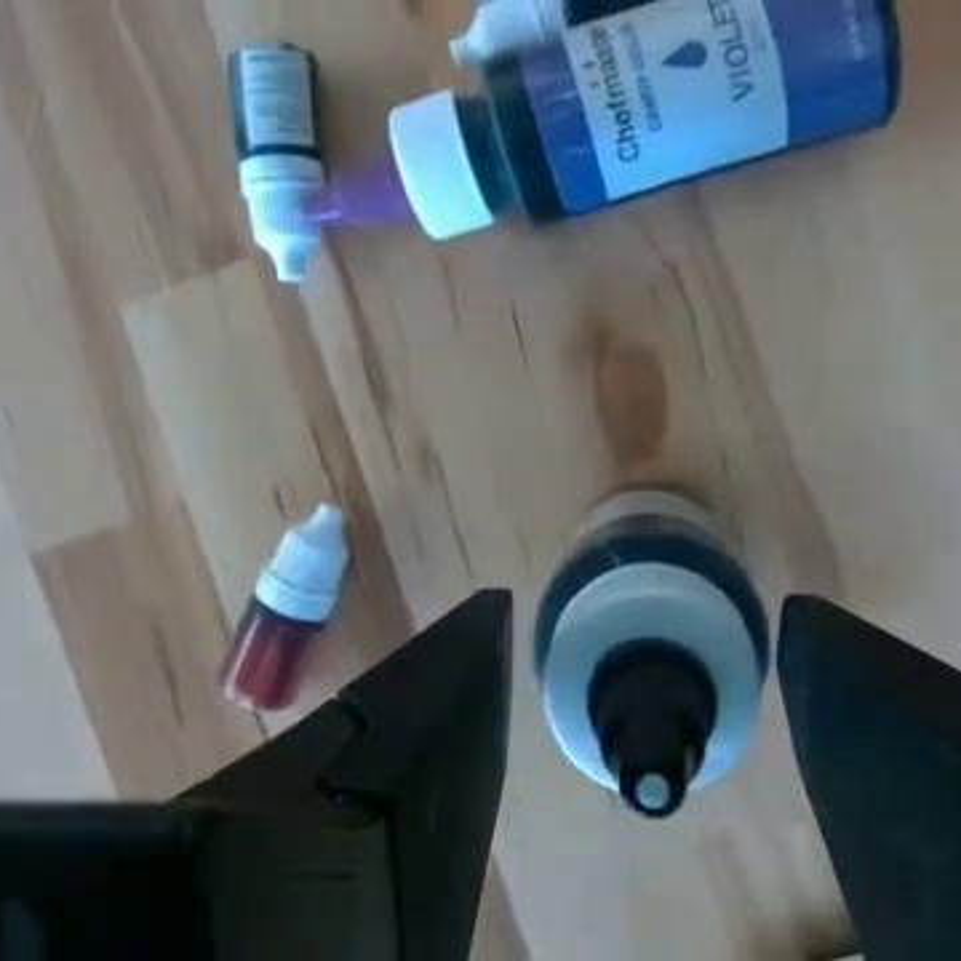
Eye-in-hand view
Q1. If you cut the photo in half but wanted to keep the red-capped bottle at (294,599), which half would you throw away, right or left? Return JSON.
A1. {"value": "right"}

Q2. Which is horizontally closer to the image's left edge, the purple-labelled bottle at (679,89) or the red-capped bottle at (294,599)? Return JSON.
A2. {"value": "the red-capped bottle"}

